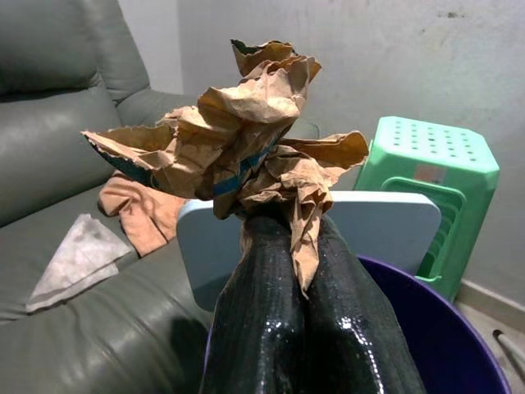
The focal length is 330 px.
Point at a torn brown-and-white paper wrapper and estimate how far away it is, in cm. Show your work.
Position in the image: (219, 149)
Edges: (202, 199), (297, 54)
Apparent size = √((297 - 202)² + (199 - 54)²) = 173 px
True size ≈ 5.1 cm
Distance = focal length · true size / apparent size = 330 · 5.1 / 173 = 9.7 cm
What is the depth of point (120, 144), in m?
0.097
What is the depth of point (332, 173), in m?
0.098
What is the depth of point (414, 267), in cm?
51.1
